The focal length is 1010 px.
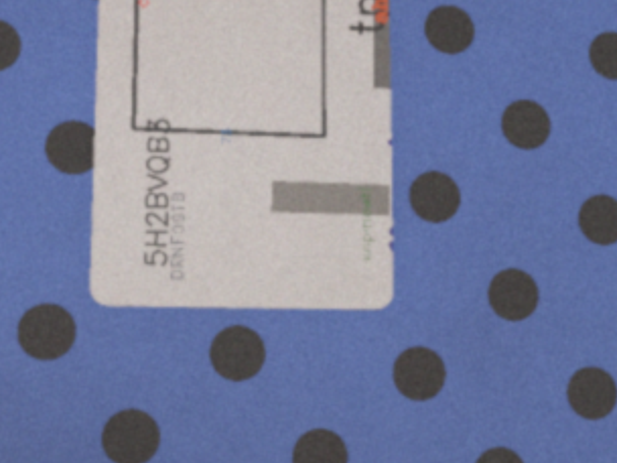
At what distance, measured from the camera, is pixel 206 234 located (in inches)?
7.14

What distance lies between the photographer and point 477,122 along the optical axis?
193 millimetres

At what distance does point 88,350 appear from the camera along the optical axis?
0.176 metres

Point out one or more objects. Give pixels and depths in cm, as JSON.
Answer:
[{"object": "card", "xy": [242, 84], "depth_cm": 18.8}]

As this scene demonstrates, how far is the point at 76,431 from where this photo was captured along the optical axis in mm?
173

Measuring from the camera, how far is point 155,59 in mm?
186

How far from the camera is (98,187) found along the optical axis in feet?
0.593

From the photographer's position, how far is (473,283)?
0.187m
